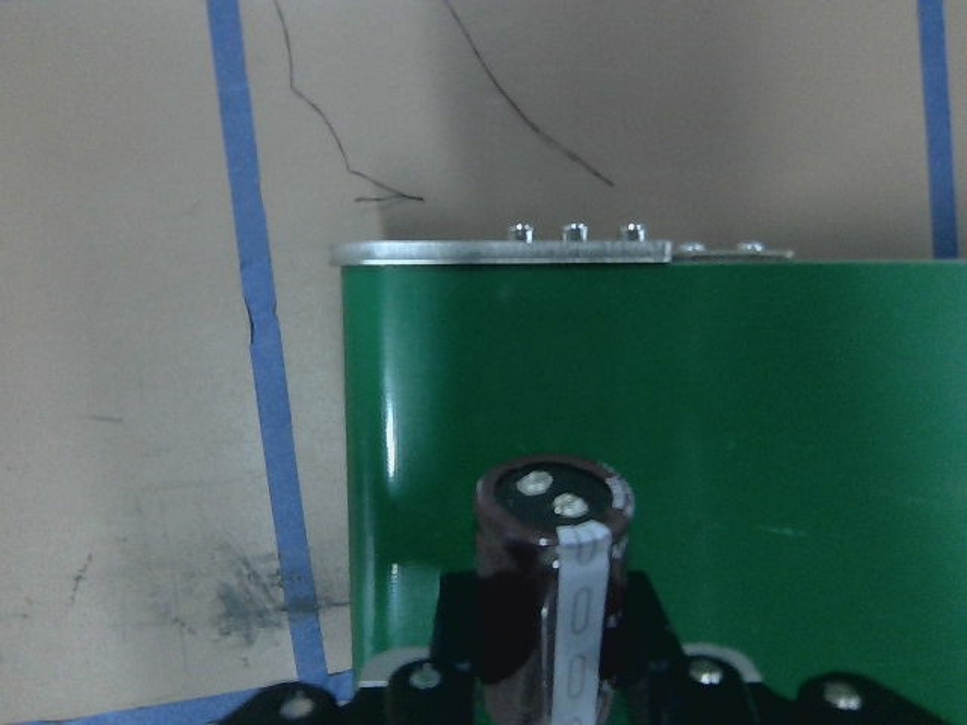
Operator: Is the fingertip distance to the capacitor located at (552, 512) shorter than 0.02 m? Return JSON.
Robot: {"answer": false}
